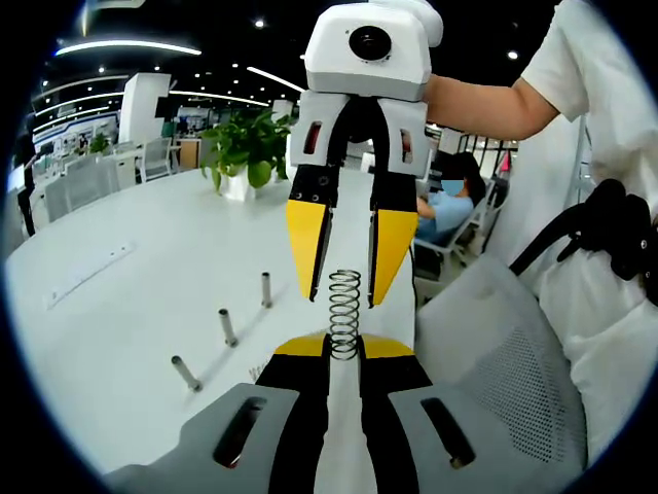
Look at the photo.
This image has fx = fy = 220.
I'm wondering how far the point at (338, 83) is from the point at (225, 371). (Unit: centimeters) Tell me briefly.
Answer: The distance is about 28.9cm.
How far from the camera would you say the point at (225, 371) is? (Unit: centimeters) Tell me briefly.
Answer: Maybe 19.3cm.
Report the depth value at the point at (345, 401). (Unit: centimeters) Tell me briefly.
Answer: Looks like 19.4cm.
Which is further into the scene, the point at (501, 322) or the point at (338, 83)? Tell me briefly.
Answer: The point at (501, 322), it's more distant.
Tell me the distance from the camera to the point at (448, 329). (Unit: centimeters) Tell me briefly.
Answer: That's 25.9cm.
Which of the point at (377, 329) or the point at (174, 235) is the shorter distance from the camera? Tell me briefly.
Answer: Looks like the point at (377, 329).
